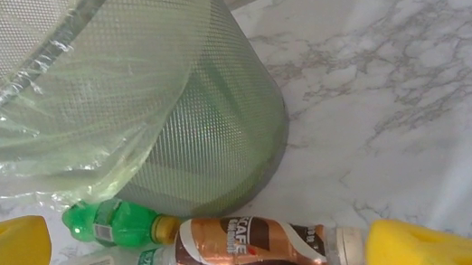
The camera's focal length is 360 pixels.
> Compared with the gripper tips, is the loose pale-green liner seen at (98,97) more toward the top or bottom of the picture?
Top
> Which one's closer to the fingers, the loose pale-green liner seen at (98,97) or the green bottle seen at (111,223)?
The loose pale-green liner
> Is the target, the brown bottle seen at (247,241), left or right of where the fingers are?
Right
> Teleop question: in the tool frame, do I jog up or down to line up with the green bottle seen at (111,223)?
Down
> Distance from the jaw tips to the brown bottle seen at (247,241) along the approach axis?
0.159m
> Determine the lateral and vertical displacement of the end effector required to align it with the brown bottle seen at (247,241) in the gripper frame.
Right by 0.034m / down by 0.169m
